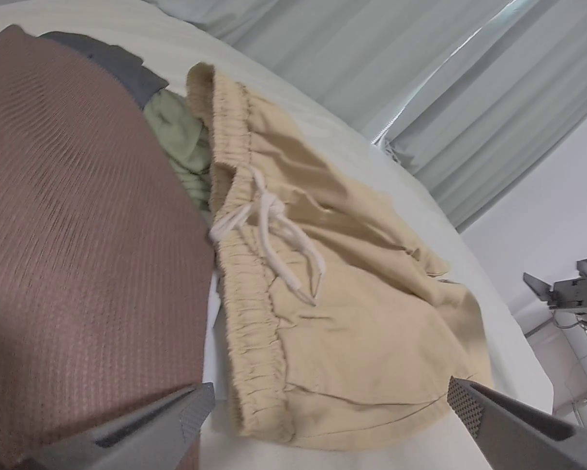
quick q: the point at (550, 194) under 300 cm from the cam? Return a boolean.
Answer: true
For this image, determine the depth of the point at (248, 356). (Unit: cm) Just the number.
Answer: 11.8
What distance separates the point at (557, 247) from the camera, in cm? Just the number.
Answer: 134.3
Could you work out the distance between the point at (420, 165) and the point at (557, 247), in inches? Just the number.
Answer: 54.4
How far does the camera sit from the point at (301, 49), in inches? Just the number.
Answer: 37.7
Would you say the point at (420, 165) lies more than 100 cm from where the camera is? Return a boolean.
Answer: true
